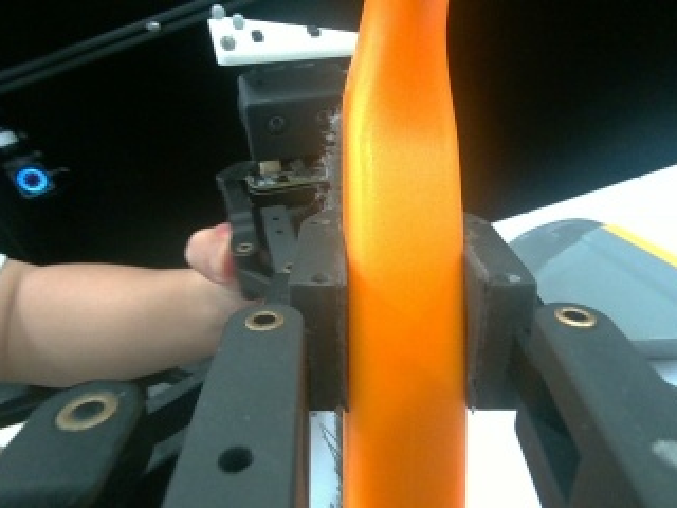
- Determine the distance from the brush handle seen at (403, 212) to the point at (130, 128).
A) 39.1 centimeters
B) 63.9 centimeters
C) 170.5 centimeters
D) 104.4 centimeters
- D) 104.4 centimeters
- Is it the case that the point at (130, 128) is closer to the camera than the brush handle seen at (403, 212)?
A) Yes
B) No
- B) No
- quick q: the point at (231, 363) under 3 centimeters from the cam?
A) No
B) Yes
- A) No
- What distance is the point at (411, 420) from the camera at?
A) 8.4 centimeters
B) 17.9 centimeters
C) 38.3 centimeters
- A) 8.4 centimeters
